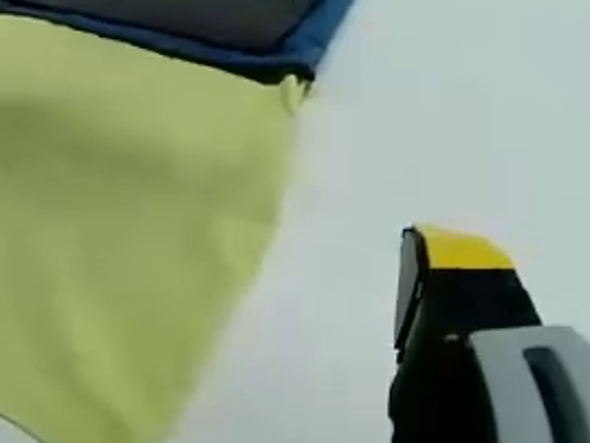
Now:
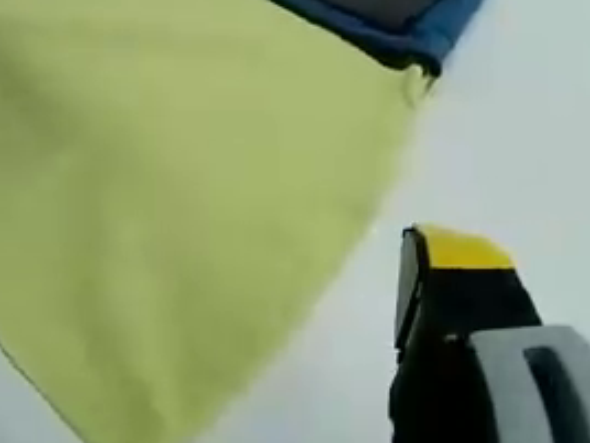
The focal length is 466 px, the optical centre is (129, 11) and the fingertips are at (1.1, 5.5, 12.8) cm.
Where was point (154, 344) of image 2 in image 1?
[106, 363]
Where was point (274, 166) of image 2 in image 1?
[175, 193]
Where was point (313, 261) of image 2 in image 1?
[230, 268]
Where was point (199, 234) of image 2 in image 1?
[123, 264]
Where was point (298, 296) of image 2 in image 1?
[222, 301]
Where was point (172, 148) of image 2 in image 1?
[87, 194]
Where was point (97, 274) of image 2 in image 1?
[43, 312]
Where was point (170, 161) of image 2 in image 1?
[87, 206]
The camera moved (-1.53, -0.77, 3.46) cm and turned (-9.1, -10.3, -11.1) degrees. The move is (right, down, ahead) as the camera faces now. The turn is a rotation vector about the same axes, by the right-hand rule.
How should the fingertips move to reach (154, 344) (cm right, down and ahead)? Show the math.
Match in image 1: (106, 363)
Lens distortion: large, but it mostly cancels out here
With the camera's turn undone = (106, 363) rotated by (9.1, 10.3, 11.1) degrees = (134, 256)
Parallax in y = 256 − 344 = -88 px
Pixels from centre = 256 − 11 = 245 px
Depth = (focal length × move down − pixels from centre × move ahead) ÷ parallax = (466 × (-0.77) − 245 × 3.46) ÷ (-88) = (-358.82 − 847.7) ÷ (-88) = -1206.52 ÷ (-88) = 13.7 cm
Right of the camera ≈ 0.9 cm
Down from the camera ≈ 12.0 cm
From the fingertips = (right, down, depth) − fingertips = (0.9, 12.0, 13.7) − (1.1, 5.5, 12.8) = (-0.2, 6.5, 0.9) cm
Would the fingertips close on that exact spot? no
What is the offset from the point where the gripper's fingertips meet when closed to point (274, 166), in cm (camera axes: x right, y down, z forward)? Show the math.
Match in image 1: (175, 193)
Lens distortion: too large to triangulate
Estimated depth ≈ 19.3 cm
Right of the camera ≈ 6.4 cm
Down from the camera ≈ 6.9 cm
From the fingertips = (right, down, depth) − fingertips = (6.4, 6.9, 19.3) − (1.1, 5.5, 12.8) = (5.3, 1.4, 6.5) cm
Would the fingertips close on that exact spot? no
